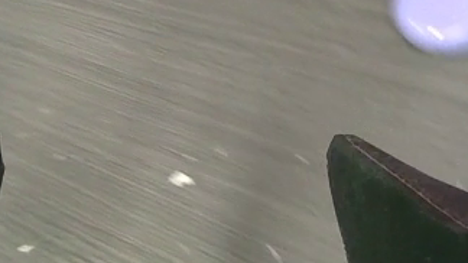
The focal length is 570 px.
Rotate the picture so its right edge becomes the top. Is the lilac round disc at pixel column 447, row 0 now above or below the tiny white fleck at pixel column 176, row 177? Above
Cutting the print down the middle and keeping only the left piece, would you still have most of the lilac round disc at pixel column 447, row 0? No
